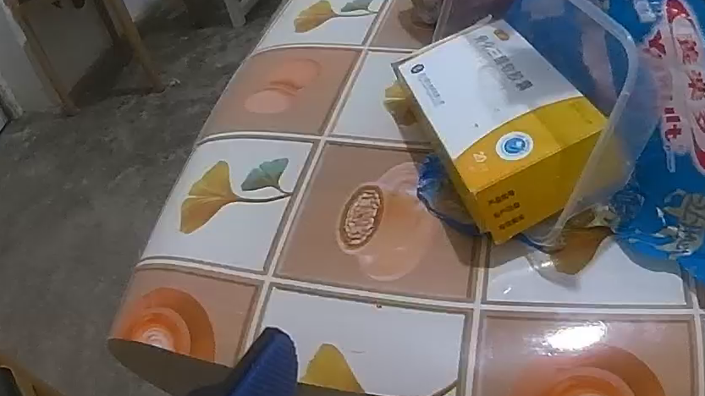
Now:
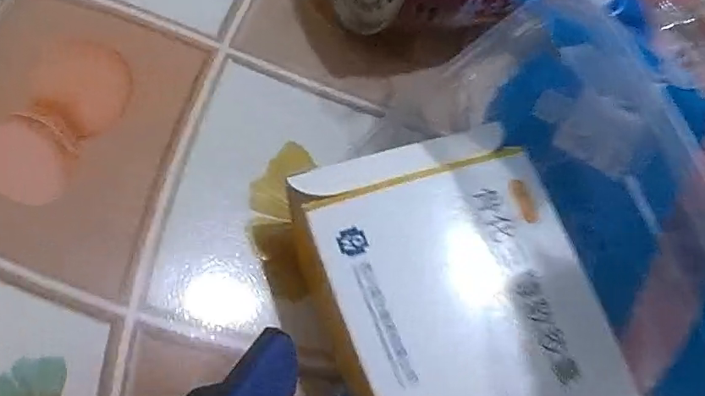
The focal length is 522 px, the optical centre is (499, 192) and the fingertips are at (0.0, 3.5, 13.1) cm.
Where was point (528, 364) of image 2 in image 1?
[501, 86]
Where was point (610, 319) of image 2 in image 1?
[559, 70]
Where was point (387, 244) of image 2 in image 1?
[432, 65]
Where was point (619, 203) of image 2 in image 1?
[563, 27]
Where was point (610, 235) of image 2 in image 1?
[558, 41]
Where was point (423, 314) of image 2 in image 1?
[448, 81]
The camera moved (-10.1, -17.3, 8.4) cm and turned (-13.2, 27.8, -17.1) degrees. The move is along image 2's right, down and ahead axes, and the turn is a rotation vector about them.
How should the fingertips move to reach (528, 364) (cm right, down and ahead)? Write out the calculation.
In image 1: (501, 86)
Lens distortion: small
Corrected for the turn = (501, 86) rotated by (13.2, -27.8, 17.1) degrees = (279, -106)
Parallax in y = -106 - 364 = -470 px
Pixels from centre = -106 - 192 = -298 px
Depth = (focal length * move down - pixels from centre * move ahead) / parallax = (522 * (-17.3) - (-298) * 8.4) / (-470) = (-9030.6 - (-2503.2)) / (-470) = -6527.4 / (-470) = 13.9 cm
Right of the camera: about 0.8 cm
Down from the camera: about 4.8 cm
Offset = (right, down, depth) - fingertips = (0.8, 4.8, 13.9) - (0.0, 3.5, 13.1) = (0.8, 1.3, 0.8) cm
Would closing now pinch that exact spot? maybe
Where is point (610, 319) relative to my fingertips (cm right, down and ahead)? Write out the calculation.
In image 1: (559, 70)
Lens distortion: small
Corrected for the turn = (559, 70) rotated by (13.2, -27.8, 17.1) degrees = (353, -91)
Parallax in y = -91 - 319 = -410 px
Pixels from centre = -91 - 192 = -283 px
Depth = (focal length * move down - pixels from centre * move ahead) / parallax = (522 * (-17.3) - (-283) * 8.4) / (-410) = (-9030.6 - (-2377.2)) / (-410) = -6653.4 / (-410) = 16.2 cm
Right of the camera: about 3.6 cm
Down from the camera: about 4.1 cm
Offset = (right, down, depth) - fingertips = (3.6, 4.1, 16.2) - (0.0, 3.5, 13.1) = (3.6, 0.6, 3.1) cm
Would closing now pinch that exact spot? no
